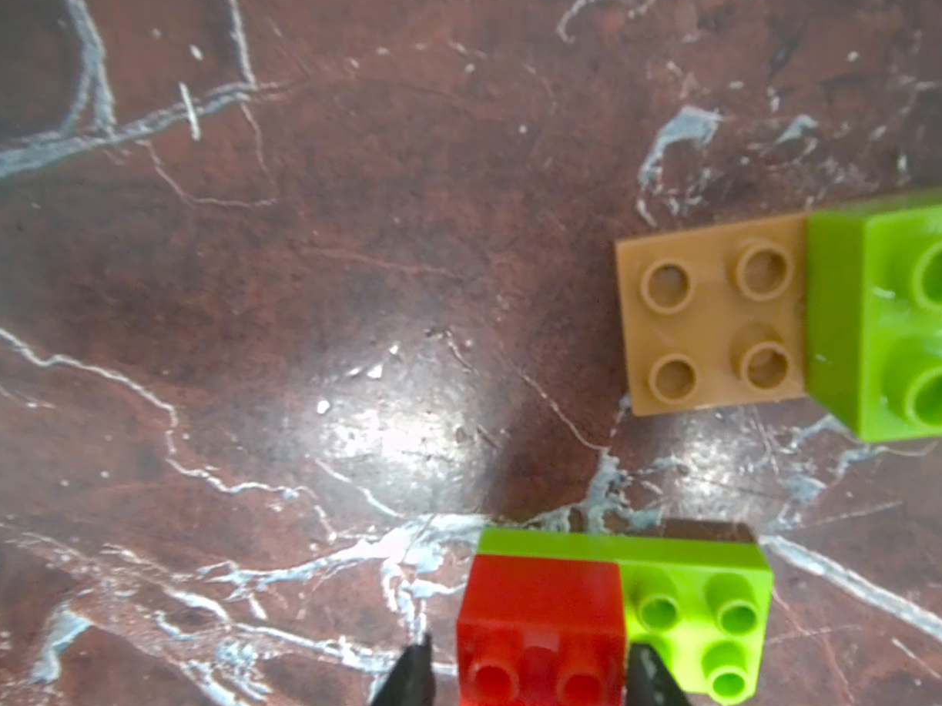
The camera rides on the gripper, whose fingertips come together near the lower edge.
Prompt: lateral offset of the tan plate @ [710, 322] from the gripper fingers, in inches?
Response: Right: 1.3 in.

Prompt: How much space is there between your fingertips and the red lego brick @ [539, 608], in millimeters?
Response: 10 mm.

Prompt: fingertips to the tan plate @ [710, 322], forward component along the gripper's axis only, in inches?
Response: 1.0 in.

